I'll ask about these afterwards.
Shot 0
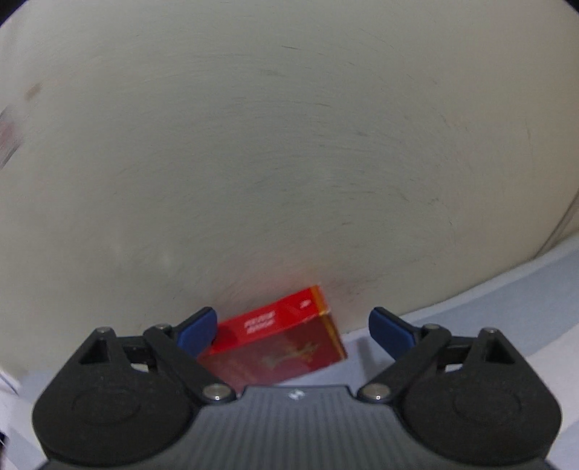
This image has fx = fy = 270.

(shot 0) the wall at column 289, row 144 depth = 3.8 inches.
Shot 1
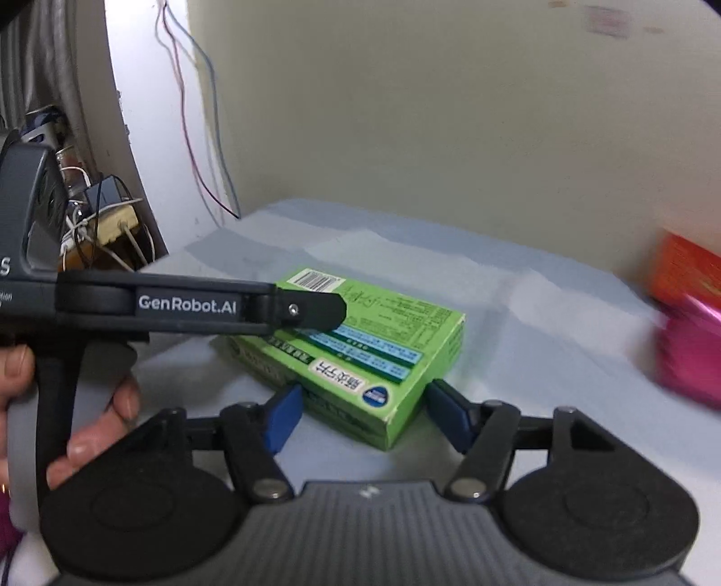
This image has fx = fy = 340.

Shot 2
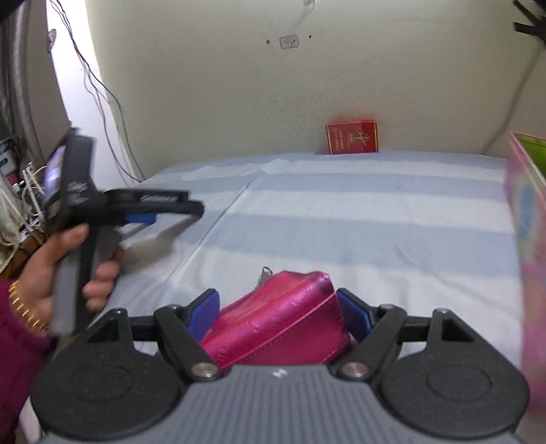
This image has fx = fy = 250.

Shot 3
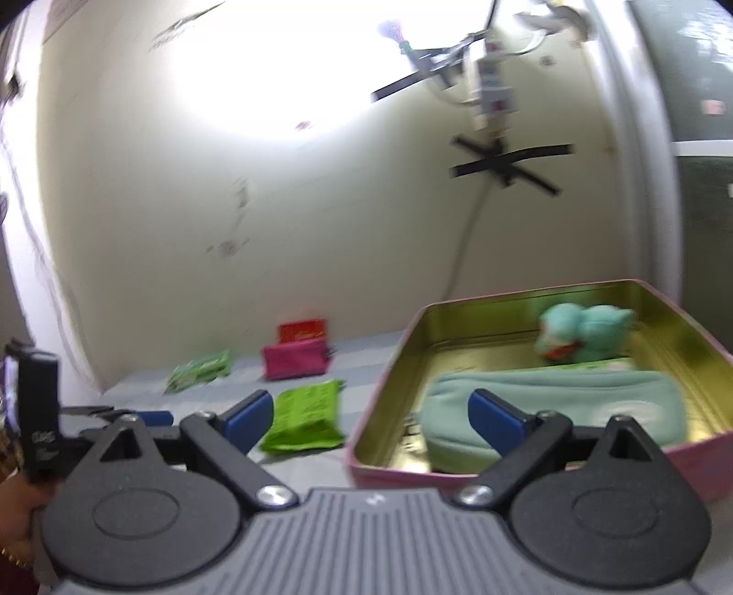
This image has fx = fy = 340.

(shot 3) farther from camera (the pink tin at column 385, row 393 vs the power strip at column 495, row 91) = The power strip.
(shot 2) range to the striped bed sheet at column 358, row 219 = 9.3 inches.
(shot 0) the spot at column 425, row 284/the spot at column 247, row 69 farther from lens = The spot at column 425, row 284.
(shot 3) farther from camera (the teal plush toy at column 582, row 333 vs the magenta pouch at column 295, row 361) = The magenta pouch.
